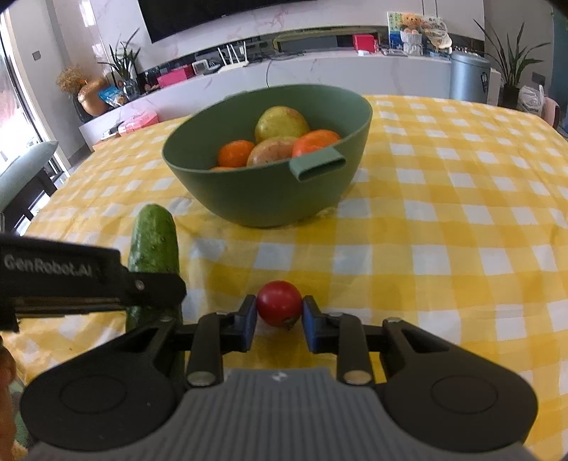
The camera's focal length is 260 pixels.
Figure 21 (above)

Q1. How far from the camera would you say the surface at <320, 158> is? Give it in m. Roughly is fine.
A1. 0.15

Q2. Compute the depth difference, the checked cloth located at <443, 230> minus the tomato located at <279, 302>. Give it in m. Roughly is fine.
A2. 0.06

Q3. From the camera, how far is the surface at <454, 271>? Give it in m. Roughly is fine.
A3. 0.17

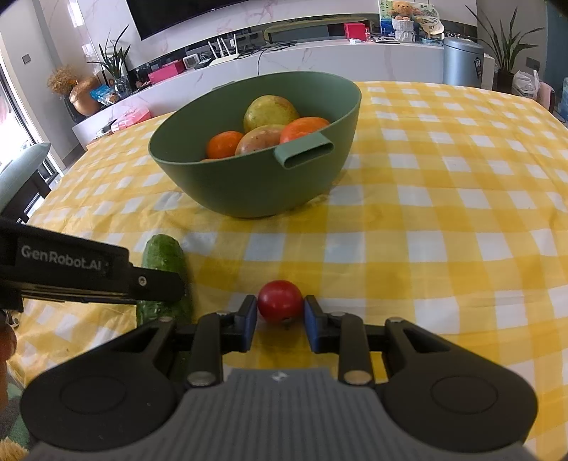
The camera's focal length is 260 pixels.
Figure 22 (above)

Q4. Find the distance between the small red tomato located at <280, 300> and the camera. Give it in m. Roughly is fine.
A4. 0.14

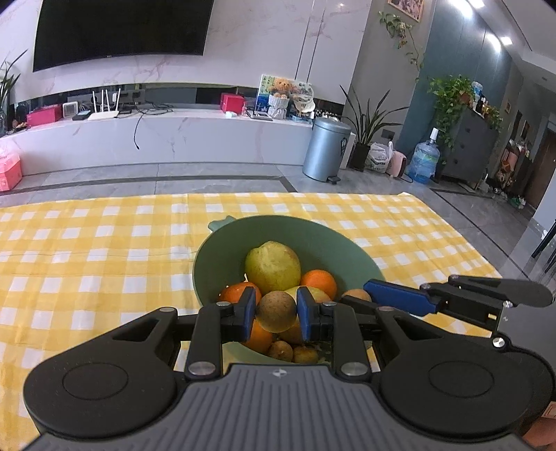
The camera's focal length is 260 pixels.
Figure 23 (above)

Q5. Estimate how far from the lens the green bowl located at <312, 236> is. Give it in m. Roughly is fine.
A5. 0.32

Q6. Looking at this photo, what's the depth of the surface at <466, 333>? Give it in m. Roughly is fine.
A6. 0.31

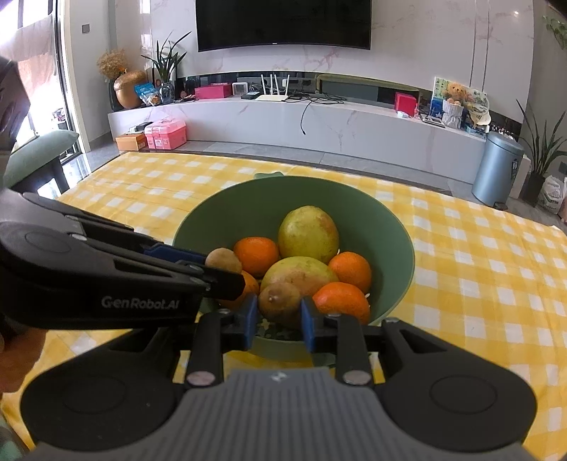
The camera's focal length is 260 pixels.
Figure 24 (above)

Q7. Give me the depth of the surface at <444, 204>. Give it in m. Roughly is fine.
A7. 0.40

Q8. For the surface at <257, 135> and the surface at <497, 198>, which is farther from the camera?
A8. surface at <257, 135>

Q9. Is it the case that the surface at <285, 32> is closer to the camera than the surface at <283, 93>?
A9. yes

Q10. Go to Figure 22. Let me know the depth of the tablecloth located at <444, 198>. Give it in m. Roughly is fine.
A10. 0.20

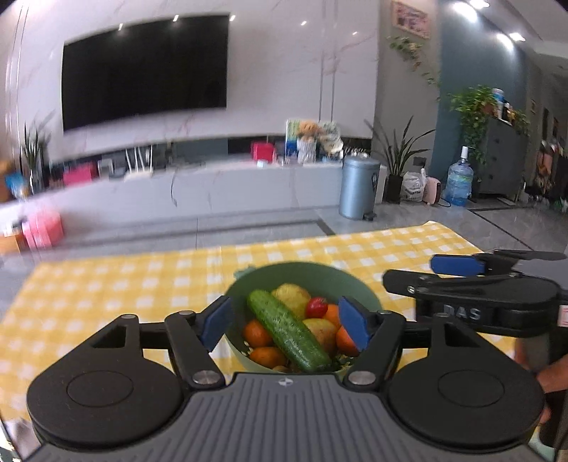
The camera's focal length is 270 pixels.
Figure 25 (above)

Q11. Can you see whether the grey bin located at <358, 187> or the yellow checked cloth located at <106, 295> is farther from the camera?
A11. grey bin

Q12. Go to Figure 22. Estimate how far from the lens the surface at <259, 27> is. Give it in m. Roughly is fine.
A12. 1.38

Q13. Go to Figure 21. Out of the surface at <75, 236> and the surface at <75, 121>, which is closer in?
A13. surface at <75, 236>

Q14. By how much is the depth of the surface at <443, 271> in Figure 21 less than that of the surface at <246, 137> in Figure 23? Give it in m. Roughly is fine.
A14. 1.42

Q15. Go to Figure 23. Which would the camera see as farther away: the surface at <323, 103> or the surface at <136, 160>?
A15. surface at <323, 103>

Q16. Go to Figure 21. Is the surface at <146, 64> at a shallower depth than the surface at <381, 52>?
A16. no

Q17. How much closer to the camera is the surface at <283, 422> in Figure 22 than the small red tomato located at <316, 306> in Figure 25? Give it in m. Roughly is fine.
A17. 0.28

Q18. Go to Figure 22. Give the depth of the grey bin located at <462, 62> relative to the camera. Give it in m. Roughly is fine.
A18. 0.92

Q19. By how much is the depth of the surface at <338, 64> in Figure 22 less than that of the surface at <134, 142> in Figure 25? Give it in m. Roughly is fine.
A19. 0.25

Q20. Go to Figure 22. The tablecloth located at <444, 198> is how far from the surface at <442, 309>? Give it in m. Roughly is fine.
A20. 0.11

